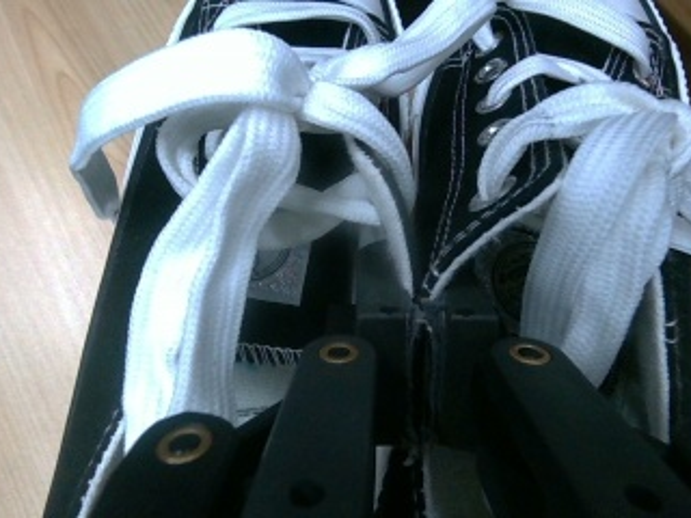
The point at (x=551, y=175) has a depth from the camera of 8.9 centimetres.
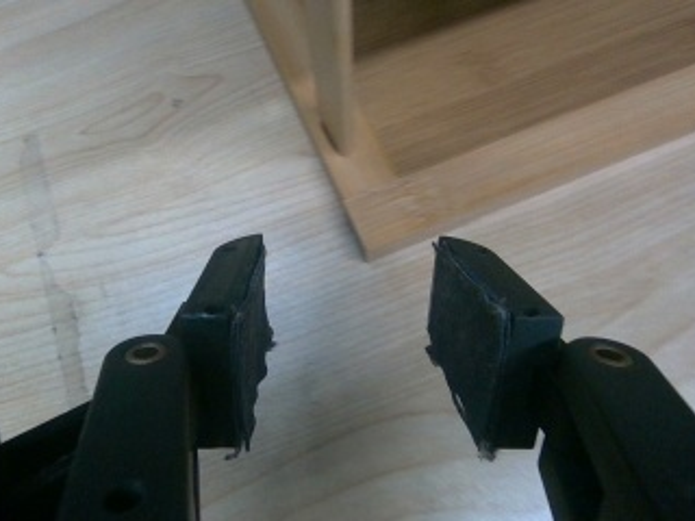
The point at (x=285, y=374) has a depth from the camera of 14.6 centimetres.
